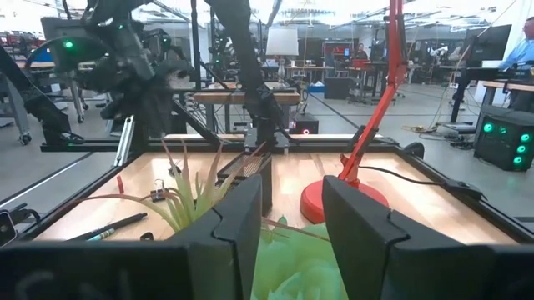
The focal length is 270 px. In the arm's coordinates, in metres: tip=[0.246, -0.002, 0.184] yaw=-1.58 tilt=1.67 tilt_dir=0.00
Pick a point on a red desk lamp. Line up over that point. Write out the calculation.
Red desk lamp: pixel (312, 192)
Going straight down, the gripper lands: below the picture
Error right in the picture ≈ 0.068 m
Error up in the picture ≈ 0.346 m
Picture right, in the arm's axes = (cos(yaw), sin(yaw)) = (cos(-1.58), sin(-1.58)) = (-0.009, -1.000)
Picture up, in the arm's axes = (-sin(yaw), cos(yaw)) = (1.000, -0.009)
Move = error right × picture right + error up × picture up = 0.068 × (-0.009, -1.000) + 0.346 × (1.000, -0.009) = (0.345, -0.071) m
Goal = tip + move = (0.246, -0.002) + (0.345, -0.071) = (0.591, -0.073) m
Distance to move = √(0.345² + (-0.071)²) = 0.352 m
Lined up already (within 0.02 m)? 0.352 ≥ 0.02, so no
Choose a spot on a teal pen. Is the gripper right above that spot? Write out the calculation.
Teal pen: pixel (106, 233)
Going straight down, the gripper lands: below the picture
Error right in the picture ≈ -0.253 m
Error up in the picture ≈ 0.259 m
Picture right, in the arm's axes = (cos(yaw), sin(yaw)) = (cos(-1.58), sin(-1.58)) = (-0.009, -1.000)
Picture up, in the arm's axes = (-sin(yaw), cos(yaw)) = (1.000, -0.009)
Move = error right × picture right + error up × picture up = -0.253 × (-0.009, -1.000) + 0.259 × (1.000, -0.009) = (0.261, 0.251) m
Goal = tip + move = (0.246, -0.002) + (0.261, 0.251) = (0.507, 0.249) m
Distance to move = √(0.261² + 0.251²) = 0.362 m
Lined up (within 0.02 m)? 0.362 ≥ 0.02, so no
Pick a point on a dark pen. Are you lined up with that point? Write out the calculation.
Dark pen: pixel (136, 217)
Going straight down, the gripper lands: below the picture
Error right in the picture ≈ -0.224 m
Error up in the picture ≈ 0.295 m
Picture right, in the arm's axes = (cos(yaw), sin(yaw)) = (cos(-1.58), sin(-1.58)) = (-0.009, -1.000)
Picture up, in the arm's axes = (-sin(yaw), cos(yaw)) = (1.000, -0.009)
Move = error right × picture right + error up × picture up = -0.224 × (-0.009, -1.000) + 0.295 × (1.000, -0.009) = (0.297, 0.221) m
Goal = tip + move = (0.246, -0.002) + (0.297, 0.221) = (0.543, 0.219) m
Distance to move = √(0.297² + 0.221²) = 0.370 m
Lined up (within 0.02 m)? 0.370 ≥ 0.02, so no
